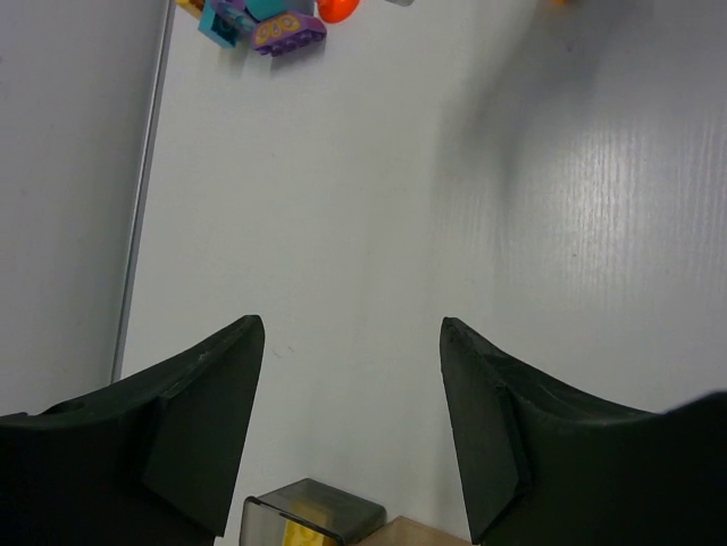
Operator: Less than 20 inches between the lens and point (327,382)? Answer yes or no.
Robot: Yes
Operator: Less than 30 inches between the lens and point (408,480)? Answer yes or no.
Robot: Yes
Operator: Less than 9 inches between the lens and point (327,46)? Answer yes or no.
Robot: No
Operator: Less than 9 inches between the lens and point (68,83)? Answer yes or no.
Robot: No
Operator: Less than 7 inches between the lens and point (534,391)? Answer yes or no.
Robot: Yes
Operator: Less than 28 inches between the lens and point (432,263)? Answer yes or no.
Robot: Yes
